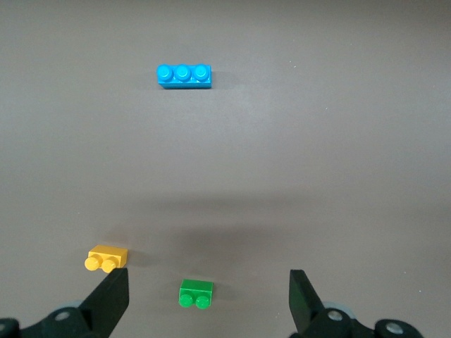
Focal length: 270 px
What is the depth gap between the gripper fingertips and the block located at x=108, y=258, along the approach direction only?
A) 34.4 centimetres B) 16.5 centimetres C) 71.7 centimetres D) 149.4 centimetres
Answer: A) 34.4 centimetres
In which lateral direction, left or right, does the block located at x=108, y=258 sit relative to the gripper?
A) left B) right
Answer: A) left
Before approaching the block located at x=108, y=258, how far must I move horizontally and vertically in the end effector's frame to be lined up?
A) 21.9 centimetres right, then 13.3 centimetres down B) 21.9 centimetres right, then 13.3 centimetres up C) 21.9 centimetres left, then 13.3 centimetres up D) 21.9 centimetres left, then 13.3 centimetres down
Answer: D) 21.9 centimetres left, then 13.3 centimetres down
